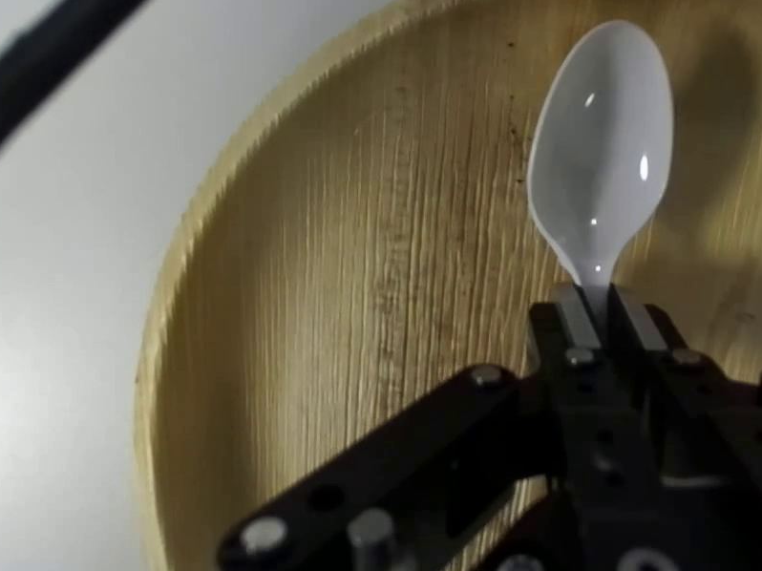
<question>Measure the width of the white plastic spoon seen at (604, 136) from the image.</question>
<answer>About 3.6 centimetres.</answer>
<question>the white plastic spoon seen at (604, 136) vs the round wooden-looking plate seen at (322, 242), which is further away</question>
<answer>The round wooden-looking plate.</answer>
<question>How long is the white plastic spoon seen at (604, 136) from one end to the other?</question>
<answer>About 6.3 centimetres.</answer>
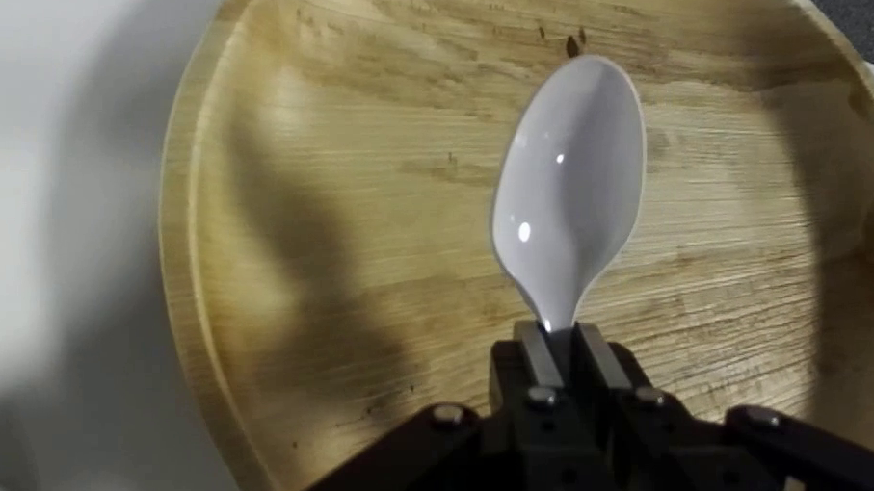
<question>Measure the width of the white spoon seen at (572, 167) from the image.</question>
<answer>About 3.8 centimetres.</answer>
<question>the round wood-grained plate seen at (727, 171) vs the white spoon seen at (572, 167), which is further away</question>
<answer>The round wood-grained plate.</answer>
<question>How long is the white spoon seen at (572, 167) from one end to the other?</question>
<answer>About 6.3 centimetres.</answer>
